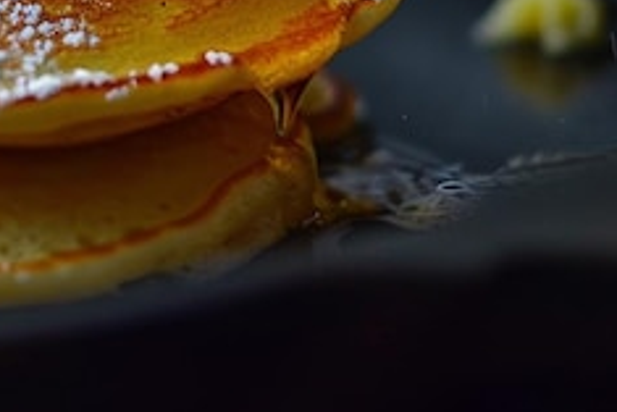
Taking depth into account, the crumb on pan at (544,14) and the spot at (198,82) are 78 millimeters apart.
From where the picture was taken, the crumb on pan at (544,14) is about 355 millimeters away.
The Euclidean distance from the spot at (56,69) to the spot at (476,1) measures 89 millimeters.
